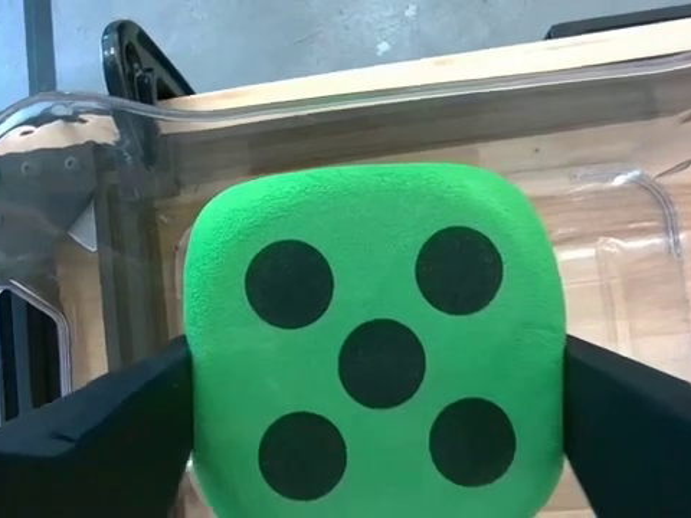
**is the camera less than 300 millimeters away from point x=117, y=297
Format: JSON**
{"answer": true}

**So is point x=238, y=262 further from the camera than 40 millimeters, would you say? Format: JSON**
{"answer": true}

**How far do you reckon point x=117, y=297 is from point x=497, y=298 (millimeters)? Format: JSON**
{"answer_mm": 168}

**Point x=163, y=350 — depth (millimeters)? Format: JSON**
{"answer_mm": 90}

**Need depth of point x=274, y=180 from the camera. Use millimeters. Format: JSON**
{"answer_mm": 93}

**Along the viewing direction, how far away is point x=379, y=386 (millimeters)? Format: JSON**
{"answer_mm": 90}

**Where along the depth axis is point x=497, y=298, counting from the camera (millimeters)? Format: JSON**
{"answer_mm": 91}

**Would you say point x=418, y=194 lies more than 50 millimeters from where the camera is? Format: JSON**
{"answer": true}

